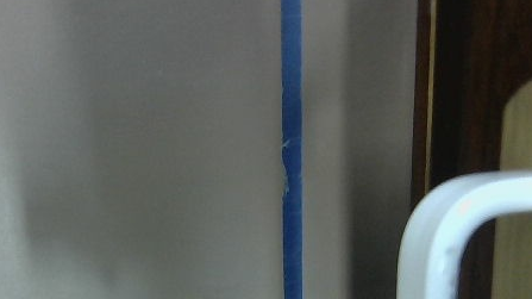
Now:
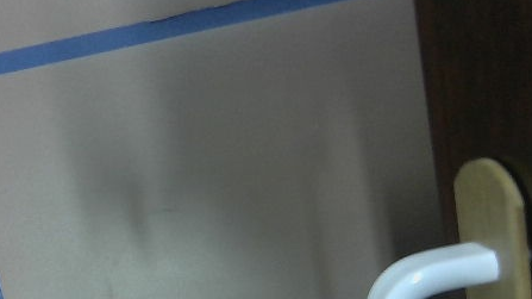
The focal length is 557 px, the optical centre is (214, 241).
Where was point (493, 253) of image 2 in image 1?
moved
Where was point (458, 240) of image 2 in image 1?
moved
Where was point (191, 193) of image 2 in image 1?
[5, 124]
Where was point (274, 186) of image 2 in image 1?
[105, 132]
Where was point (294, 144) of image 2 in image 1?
[133, 89]
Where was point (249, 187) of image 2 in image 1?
[76, 129]
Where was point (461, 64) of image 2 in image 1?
moved
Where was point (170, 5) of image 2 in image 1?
out of view
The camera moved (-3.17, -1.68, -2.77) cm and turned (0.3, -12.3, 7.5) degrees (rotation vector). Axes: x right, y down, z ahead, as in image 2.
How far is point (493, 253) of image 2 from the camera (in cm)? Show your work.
Same point in image 1: it moved, so can't triangulate
Estimated depth: about 17.2 cm
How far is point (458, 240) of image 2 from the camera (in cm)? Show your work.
Same point in image 1: it moved, so can't triangulate
Estimated depth: about 19.5 cm
